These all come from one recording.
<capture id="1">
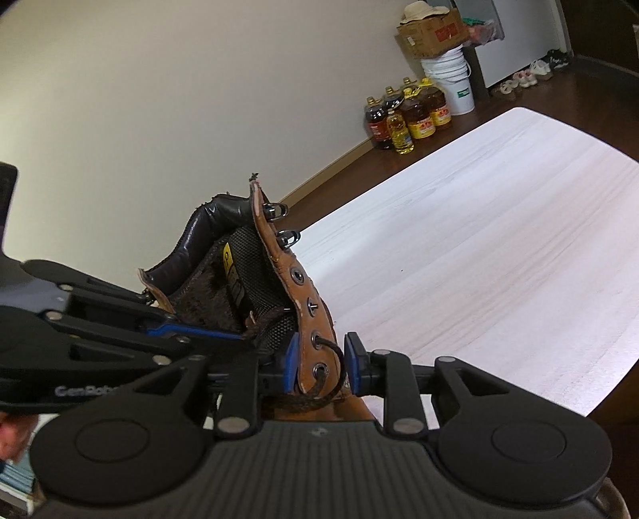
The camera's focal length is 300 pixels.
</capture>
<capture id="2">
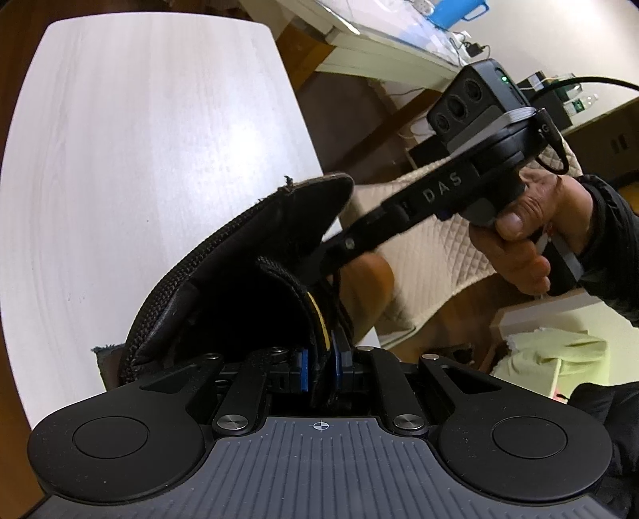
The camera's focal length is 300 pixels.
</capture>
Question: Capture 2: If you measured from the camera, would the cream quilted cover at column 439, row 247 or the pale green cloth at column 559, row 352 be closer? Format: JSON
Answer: {"result": "cream quilted cover"}

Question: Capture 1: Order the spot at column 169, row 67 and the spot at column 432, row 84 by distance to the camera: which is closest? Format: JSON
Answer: {"result": "spot at column 169, row 67"}

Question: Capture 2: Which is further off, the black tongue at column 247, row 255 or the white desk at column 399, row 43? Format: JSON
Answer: {"result": "white desk"}

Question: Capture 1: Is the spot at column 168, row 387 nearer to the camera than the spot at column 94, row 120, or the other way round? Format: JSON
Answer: {"result": "spot at column 168, row 387"}

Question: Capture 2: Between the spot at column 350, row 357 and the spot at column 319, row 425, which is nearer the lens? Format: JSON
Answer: {"result": "spot at column 319, row 425"}

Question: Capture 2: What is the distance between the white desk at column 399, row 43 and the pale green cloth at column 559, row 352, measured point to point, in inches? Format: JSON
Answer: {"result_in": 64.3}

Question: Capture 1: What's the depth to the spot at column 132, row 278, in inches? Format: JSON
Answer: {"result_in": 60.7}

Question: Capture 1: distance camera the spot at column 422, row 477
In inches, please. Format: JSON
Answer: {"result_in": 1.6}

